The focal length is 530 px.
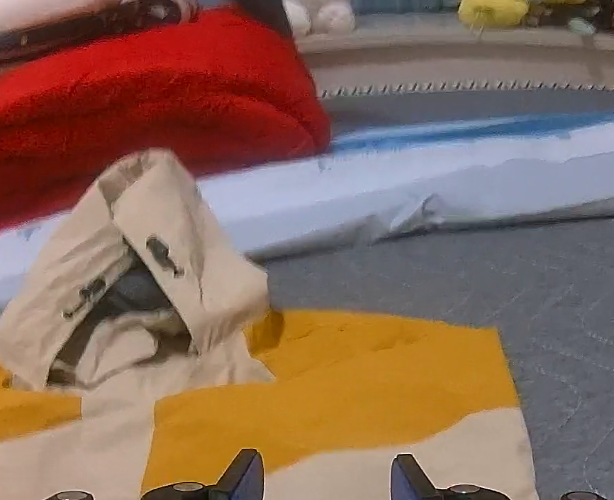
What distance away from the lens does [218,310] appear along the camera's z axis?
0.397m

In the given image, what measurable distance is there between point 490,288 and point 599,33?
0.948m

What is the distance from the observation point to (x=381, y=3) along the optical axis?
5.390ft

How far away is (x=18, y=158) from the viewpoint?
681mm

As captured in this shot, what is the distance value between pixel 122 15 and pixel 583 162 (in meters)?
0.685

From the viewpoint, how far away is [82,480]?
29.7 cm

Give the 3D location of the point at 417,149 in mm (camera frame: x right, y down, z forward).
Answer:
(143, -135, 685)

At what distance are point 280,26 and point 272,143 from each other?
0.905 ft

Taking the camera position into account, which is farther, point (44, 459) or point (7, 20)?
point (7, 20)

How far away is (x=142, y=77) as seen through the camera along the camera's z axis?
638mm

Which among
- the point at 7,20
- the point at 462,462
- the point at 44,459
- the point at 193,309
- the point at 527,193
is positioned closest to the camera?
the point at 462,462

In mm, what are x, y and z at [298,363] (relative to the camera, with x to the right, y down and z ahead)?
(-6, 86, 396)

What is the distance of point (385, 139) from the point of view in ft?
2.671

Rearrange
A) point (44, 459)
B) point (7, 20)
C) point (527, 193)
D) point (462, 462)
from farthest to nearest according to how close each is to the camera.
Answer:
point (7, 20)
point (527, 193)
point (44, 459)
point (462, 462)

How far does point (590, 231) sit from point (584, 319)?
0.559ft

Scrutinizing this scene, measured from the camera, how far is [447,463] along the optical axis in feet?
0.857

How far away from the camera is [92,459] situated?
0.311m

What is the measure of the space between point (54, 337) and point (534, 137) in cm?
66.6

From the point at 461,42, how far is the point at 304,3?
1.172ft

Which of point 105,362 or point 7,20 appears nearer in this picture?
point 105,362

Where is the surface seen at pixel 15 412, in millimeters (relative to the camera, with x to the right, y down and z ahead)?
(-229, 117, 355)

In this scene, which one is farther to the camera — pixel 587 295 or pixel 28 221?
pixel 28 221

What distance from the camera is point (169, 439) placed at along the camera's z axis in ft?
1.029
